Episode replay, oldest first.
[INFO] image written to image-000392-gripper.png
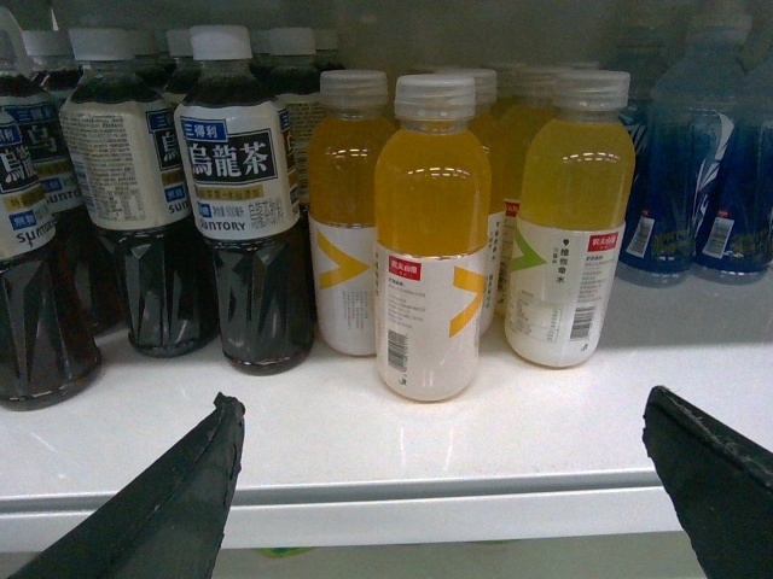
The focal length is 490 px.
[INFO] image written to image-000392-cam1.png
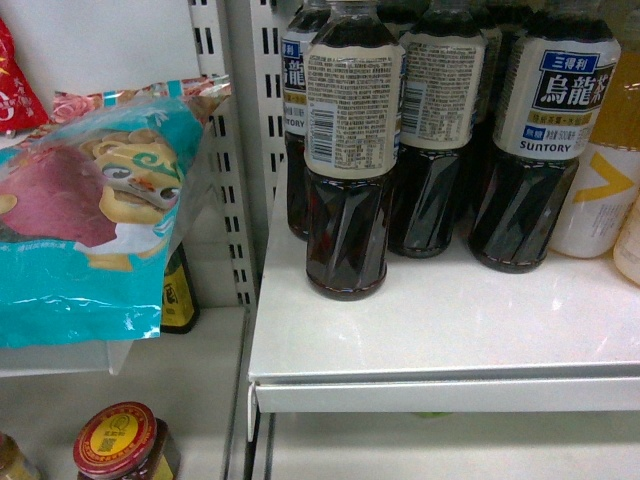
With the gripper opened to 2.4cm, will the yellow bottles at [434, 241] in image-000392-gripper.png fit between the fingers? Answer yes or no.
No.
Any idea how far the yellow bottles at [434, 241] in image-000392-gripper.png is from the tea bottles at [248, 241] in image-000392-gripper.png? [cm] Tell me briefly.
Best guess: 10.9cm.
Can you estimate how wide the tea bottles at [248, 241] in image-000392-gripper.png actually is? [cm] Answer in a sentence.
I'd put it at 6.0cm.
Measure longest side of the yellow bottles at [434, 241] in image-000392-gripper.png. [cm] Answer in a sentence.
I'd guess 18.1cm.
